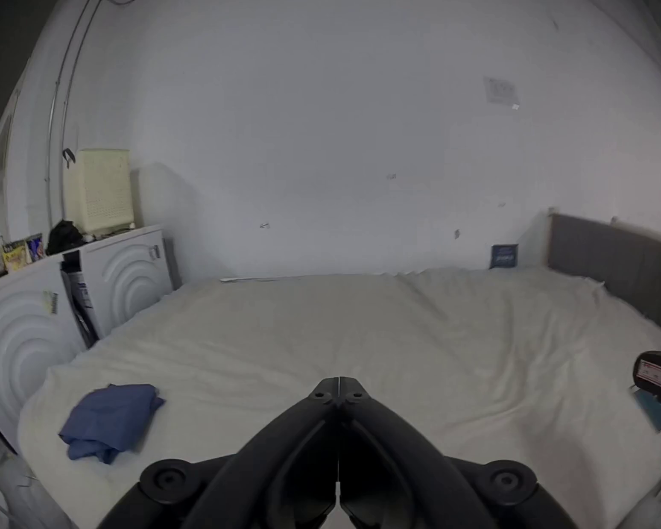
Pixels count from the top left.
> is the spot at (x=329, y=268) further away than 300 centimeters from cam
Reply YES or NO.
NO
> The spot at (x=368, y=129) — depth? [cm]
Roughly 104.6 centimeters
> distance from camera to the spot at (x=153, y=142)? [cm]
Roughly 114.6 centimeters
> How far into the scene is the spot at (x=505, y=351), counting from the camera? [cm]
Roughly 46.9 centimeters
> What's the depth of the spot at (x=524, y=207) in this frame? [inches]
Roughly 40.9 inches
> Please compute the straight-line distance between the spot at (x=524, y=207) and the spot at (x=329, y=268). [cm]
Roughly 115.0 centimeters
